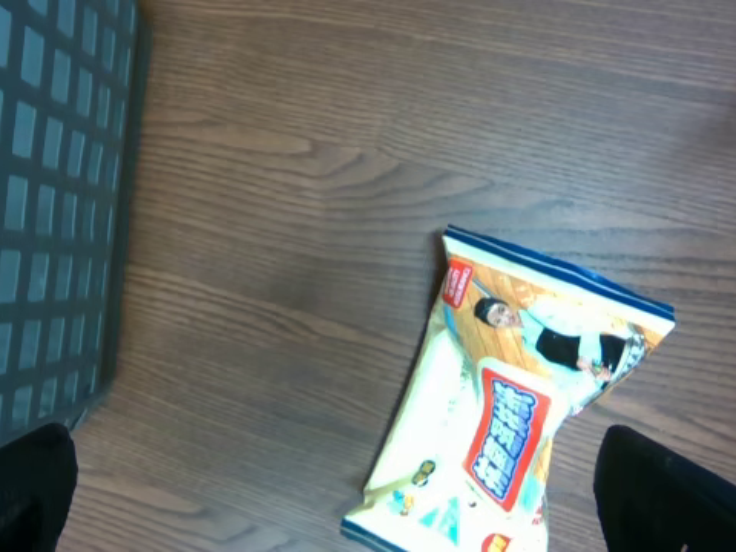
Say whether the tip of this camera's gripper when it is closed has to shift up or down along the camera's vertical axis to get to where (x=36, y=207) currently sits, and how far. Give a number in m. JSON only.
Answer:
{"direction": "up", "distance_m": 0.070}

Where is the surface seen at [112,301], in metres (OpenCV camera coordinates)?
(-0.189, 0.019, 0.353)

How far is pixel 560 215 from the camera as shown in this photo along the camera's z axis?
1.155ft

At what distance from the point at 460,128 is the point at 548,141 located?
0.060 metres

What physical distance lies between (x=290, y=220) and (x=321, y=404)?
136 millimetres

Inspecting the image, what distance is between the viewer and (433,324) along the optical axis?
1.157ft

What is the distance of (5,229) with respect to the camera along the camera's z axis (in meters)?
0.224

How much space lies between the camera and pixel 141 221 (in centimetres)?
37.3

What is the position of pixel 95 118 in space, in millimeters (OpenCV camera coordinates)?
(-169, -98, 295)

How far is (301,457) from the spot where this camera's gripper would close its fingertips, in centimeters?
28.6

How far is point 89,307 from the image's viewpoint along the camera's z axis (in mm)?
310

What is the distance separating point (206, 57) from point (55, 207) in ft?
0.585

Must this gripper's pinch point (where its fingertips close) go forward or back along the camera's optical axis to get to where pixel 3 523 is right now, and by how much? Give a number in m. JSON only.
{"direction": "back", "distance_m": 0.027}

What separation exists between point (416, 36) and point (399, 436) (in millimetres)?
285

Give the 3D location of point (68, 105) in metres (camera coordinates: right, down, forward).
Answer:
(-0.168, -0.096, 0.265)

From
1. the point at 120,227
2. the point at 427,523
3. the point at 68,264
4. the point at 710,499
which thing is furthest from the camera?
the point at 120,227

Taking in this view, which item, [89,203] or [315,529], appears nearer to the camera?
[89,203]

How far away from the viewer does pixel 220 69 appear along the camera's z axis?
1.222ft

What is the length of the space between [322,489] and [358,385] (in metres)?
0.080

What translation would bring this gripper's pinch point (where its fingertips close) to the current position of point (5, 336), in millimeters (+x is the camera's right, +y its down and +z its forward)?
(-171, -4, 136)

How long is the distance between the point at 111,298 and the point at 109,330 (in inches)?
0.97

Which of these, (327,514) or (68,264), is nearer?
(68,264)

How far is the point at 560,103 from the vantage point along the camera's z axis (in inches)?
13.94

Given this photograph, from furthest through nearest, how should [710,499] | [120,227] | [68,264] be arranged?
[120,227] > [68,264] > [710,499]

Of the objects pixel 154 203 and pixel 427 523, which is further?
pixel 154 203

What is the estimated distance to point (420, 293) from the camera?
0.357 m

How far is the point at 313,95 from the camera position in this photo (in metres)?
0.367
